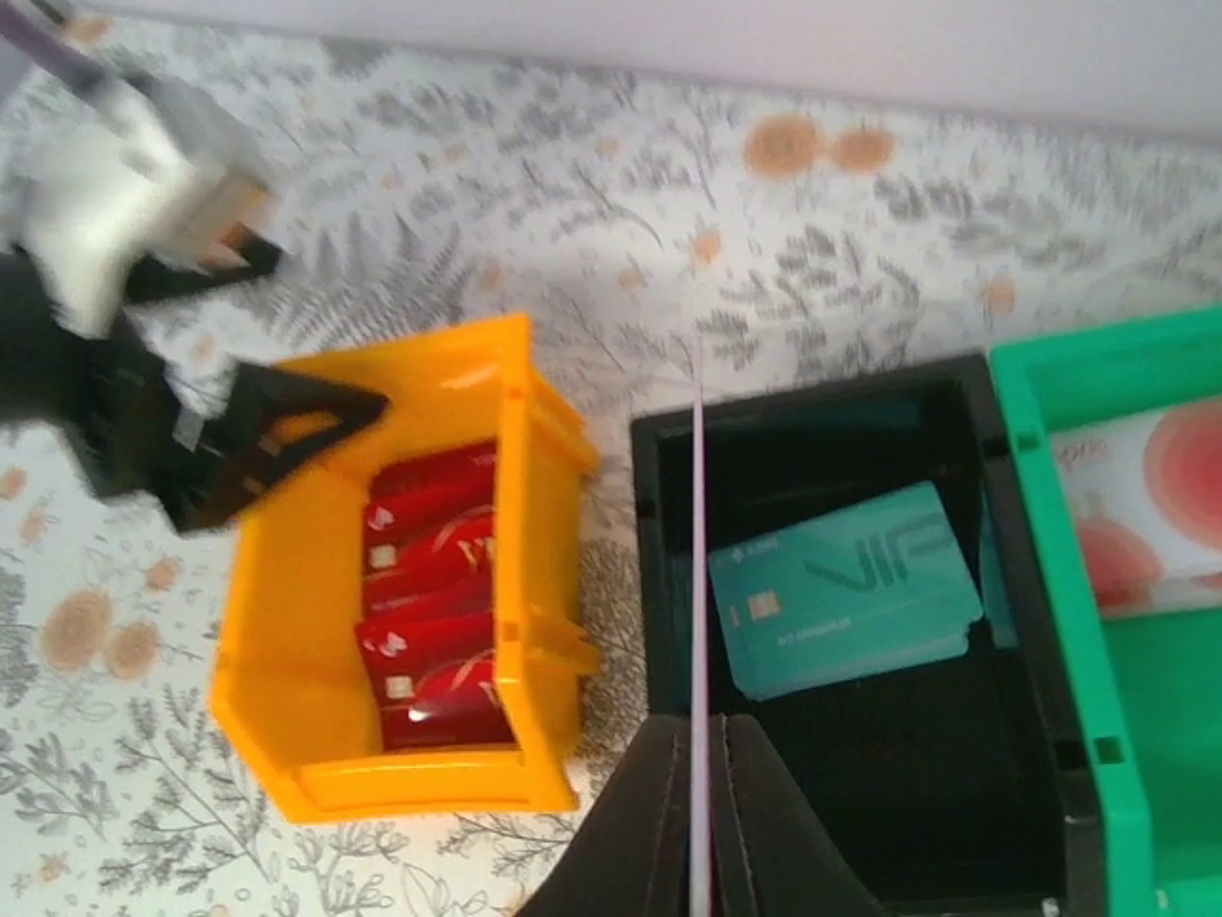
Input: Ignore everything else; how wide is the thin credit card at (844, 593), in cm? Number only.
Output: 6.1
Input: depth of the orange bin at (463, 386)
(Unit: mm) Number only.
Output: 340
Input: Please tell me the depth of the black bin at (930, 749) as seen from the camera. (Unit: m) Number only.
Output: 0.292
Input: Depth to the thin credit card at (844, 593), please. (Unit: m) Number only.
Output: 0.304
